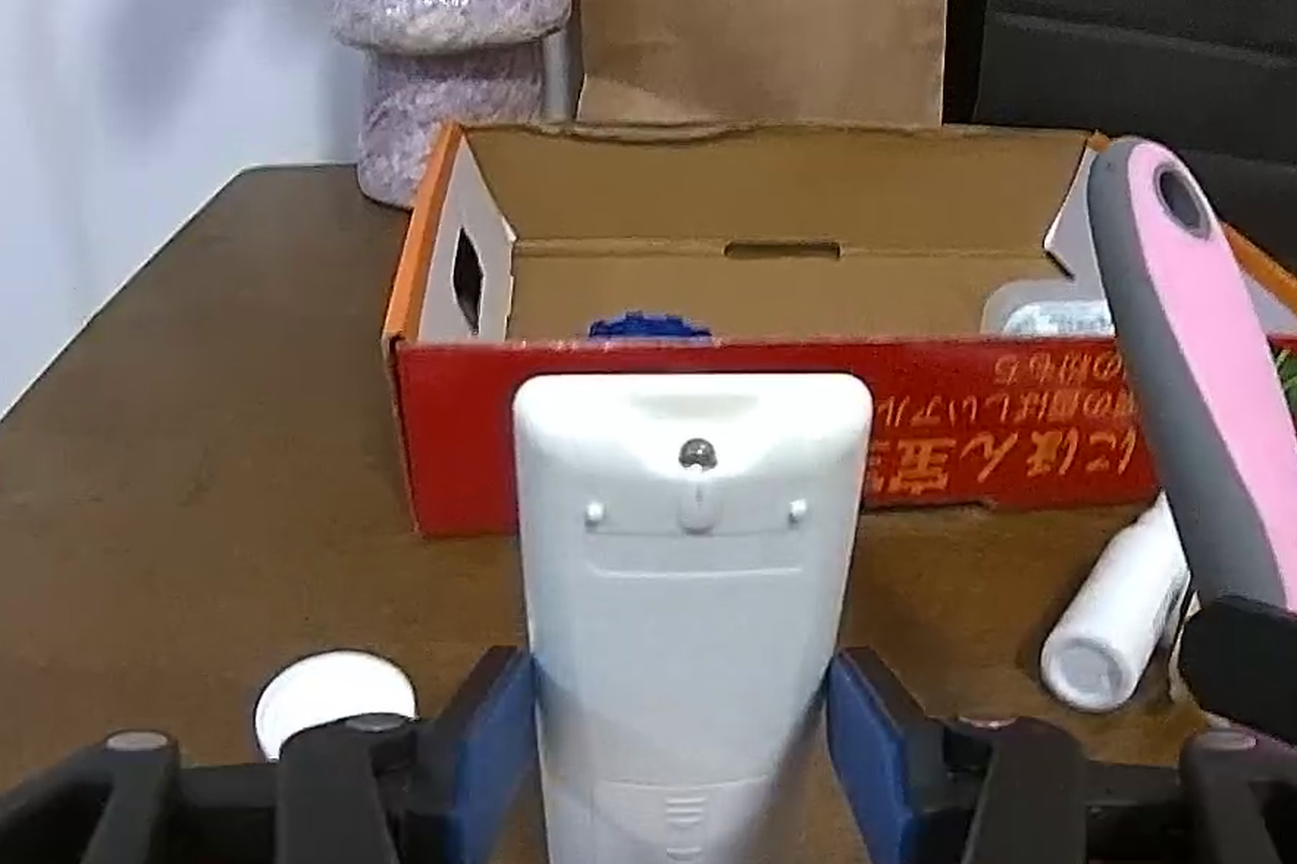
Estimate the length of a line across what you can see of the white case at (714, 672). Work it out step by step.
Real size ≈ 3.8 cm
Endpoints: (539, 672), (823, 672)
Size in pixels = 823 - 539 = 284 px
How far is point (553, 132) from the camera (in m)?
0.51
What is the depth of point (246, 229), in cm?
56.9
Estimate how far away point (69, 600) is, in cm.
30.9
